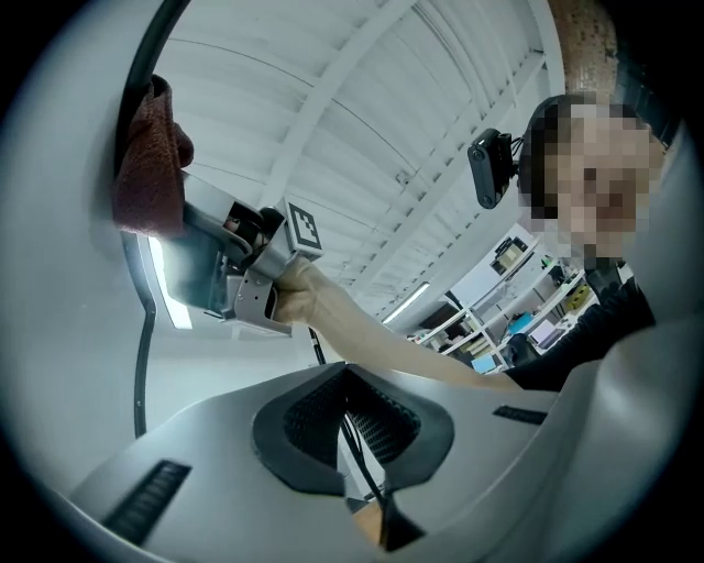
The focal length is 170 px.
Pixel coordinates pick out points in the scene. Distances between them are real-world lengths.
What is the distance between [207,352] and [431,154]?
3431 millimetres

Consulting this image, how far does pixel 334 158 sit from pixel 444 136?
3.618 feet

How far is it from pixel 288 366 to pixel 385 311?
8.175 ft

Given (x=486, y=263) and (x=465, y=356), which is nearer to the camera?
(x=465, y=356)

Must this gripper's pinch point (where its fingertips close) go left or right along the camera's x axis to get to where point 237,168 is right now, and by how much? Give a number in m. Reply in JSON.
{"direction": "left", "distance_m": 0.748}

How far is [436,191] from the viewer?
1.58 m

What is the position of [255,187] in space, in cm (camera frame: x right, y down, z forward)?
(-66.5, -65.0, 100.5)

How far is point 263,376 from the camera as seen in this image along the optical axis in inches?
75.32

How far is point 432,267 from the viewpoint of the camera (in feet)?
10.16

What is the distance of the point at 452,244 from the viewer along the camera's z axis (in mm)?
2775

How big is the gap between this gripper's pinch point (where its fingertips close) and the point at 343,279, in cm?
219.6

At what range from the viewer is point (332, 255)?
186.2 cm

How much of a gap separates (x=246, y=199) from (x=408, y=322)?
461.5 cm

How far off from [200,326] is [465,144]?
3.91 meters

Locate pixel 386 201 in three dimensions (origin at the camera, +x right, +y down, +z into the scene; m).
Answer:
(0.372, -0.767, 1.546)

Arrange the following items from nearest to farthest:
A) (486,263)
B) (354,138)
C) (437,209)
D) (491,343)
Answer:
(354,138) < (437,209) < (491,343) < (486,263)

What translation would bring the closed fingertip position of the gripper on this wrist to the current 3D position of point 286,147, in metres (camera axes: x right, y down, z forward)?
(-0.414, -0.902, 0.764)

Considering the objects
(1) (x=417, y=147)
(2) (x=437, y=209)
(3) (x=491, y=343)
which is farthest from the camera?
(3) (x=491, y=343)

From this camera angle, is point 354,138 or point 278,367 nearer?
point 354,138

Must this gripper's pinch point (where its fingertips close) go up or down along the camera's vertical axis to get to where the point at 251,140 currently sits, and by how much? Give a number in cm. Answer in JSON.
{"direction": "up", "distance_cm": 91.5}

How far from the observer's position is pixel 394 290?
3285 mm

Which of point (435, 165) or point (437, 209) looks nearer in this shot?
point (435, 165)

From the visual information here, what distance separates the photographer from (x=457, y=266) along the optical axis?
3178mm

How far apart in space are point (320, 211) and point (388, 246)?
3.294 ft

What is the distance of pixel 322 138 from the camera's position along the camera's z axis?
922 millimetres

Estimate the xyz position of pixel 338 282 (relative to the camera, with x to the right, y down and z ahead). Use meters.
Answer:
(-0.153, 0.048, 2.292)

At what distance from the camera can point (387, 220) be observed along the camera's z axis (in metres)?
1.75
